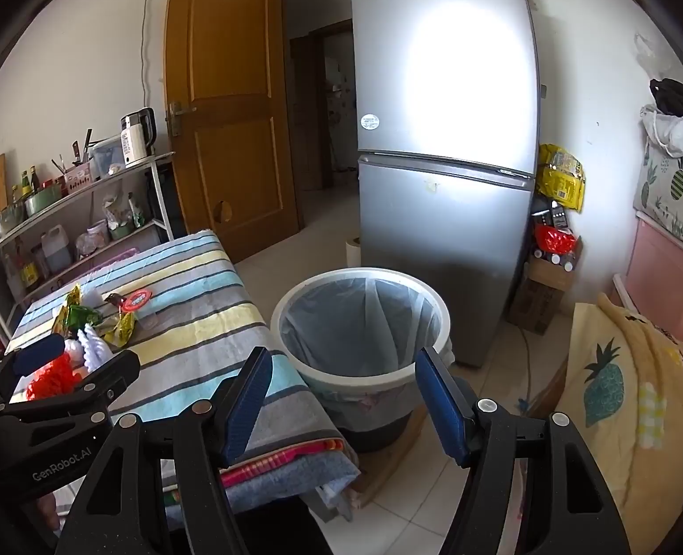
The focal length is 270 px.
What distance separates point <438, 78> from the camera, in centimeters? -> 47.4 cm.
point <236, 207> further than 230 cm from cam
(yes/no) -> No.
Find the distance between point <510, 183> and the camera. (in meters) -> 0.491 m.
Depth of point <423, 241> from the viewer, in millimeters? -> 701 mm.
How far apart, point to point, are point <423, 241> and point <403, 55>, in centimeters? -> 50.3 cm.
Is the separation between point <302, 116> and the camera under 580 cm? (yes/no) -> Yes.
